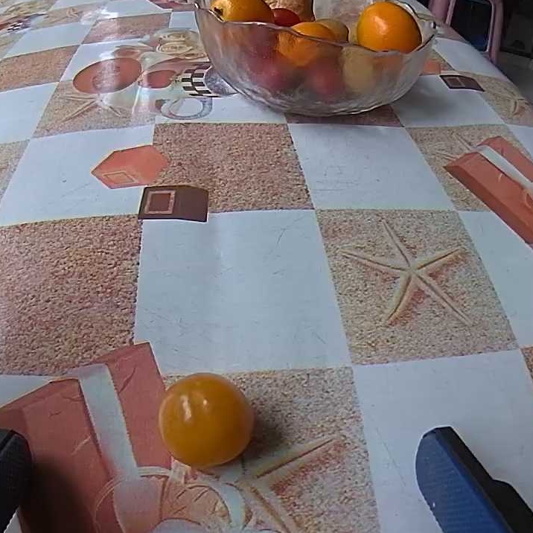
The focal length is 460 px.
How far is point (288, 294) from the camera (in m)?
0.144
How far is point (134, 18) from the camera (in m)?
0.317
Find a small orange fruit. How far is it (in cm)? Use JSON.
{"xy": [205, 415], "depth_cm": 10.0}
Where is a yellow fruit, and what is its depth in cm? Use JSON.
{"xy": [234, 6], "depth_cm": 18.8}
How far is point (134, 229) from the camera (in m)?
0.161
